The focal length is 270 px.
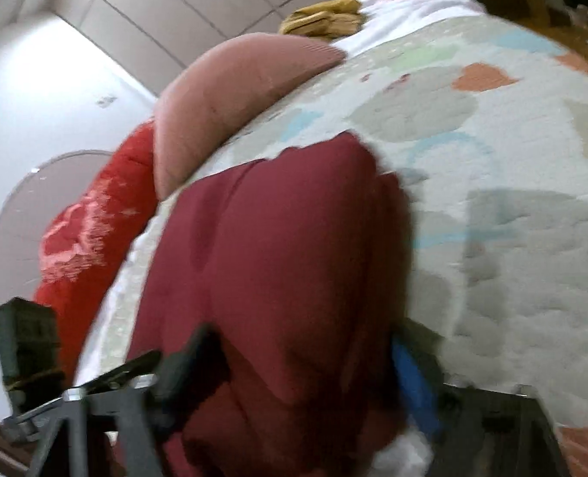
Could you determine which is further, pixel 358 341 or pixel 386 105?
pixel 386 105

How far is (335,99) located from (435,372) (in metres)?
0.310

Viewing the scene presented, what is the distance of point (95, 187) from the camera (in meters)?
0.572

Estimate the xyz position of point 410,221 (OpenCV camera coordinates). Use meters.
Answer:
(0.065, -0.010, 0.139)

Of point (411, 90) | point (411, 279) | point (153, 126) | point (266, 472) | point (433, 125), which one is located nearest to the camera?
point (266, 472)

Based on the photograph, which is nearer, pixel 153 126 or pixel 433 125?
pixel 433 125

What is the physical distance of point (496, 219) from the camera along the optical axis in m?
0.104

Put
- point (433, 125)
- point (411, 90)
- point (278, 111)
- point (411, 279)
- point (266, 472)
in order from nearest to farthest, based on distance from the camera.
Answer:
1. point (266, 472)
2. point (411, 279)
3. point (433, 125)
4. point (411, 90)
5. point (278, 111)

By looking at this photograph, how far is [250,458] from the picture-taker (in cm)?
8.2

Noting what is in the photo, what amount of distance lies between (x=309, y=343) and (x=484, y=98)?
0.208 m

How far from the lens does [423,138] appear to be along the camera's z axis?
164mm

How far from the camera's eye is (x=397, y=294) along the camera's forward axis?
120mm

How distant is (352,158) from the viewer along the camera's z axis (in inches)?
4.48

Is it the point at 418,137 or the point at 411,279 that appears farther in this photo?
the point at 418,137

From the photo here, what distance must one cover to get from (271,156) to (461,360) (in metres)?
0.279

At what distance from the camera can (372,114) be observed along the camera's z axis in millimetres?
220

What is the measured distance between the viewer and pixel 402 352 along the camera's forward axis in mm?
87

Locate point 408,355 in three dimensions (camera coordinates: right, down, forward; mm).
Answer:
(41, 41, 83)

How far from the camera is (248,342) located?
0.100 meters

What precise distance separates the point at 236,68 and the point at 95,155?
1587mm

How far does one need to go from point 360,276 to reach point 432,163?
9.8cm

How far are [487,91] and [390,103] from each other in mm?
92

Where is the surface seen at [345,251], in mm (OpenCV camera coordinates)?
(20, 5, 103)
